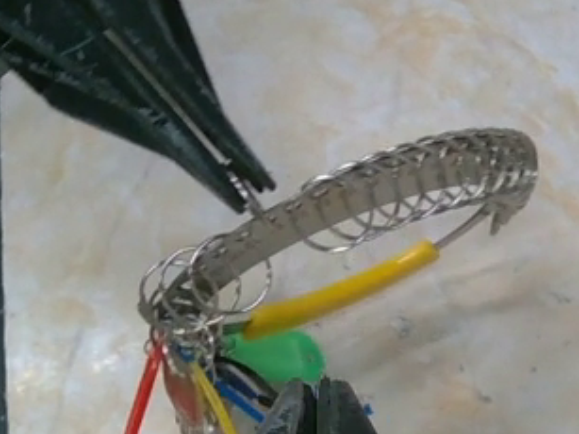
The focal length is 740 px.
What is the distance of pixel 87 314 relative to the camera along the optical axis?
1.047 ft

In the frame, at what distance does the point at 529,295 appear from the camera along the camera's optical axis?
0.964 feet

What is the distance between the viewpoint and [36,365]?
31.0 centimetres

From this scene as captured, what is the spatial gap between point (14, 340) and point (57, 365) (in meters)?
0.024

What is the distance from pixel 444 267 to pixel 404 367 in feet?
0.156

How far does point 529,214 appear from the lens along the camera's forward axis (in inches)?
12.35

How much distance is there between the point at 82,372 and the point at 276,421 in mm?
211

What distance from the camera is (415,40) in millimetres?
376

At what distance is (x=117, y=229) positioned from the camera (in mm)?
340

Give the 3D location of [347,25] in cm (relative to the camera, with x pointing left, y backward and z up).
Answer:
(-3.0, -38.7, 9.7)

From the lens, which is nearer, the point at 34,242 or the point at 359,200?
the point at 359,200

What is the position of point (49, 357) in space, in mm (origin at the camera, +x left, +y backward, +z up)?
(100, -311, -59)

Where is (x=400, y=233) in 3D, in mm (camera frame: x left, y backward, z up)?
(-48, -318, -7)

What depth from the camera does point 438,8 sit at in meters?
0.385

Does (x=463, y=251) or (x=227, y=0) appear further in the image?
(x=227, y=0)

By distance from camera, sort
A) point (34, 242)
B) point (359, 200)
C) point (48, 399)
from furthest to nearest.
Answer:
point (34, 242) → point (48, 399) → point (359, 200)

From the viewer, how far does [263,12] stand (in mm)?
401

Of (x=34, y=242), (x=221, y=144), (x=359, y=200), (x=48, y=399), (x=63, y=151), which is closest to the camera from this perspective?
(x=221, y=144)

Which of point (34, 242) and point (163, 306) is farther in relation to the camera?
point (34, 242)

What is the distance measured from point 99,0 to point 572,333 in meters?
0.210

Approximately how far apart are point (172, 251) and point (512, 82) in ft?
0.583

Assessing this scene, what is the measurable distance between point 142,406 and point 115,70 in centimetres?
14.6

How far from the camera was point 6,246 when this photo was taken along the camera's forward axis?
1.131ft
